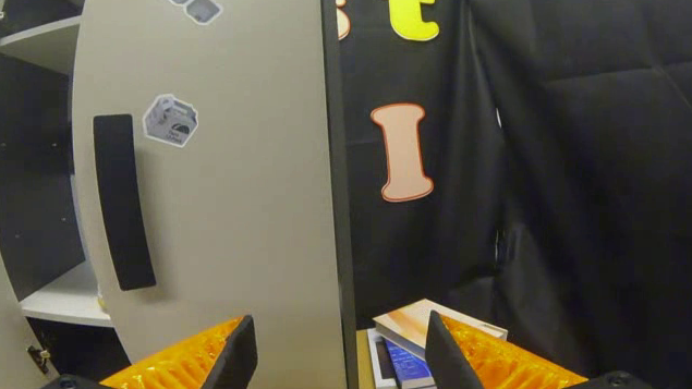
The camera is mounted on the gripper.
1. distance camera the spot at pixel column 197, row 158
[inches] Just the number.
10.8
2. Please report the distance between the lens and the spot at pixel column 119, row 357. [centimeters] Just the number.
48.6
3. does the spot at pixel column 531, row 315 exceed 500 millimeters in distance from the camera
yep
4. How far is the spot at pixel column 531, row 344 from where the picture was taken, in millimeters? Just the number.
869
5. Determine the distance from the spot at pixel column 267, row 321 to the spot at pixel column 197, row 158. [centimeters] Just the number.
19.8
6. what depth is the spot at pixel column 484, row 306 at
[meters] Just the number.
1.018
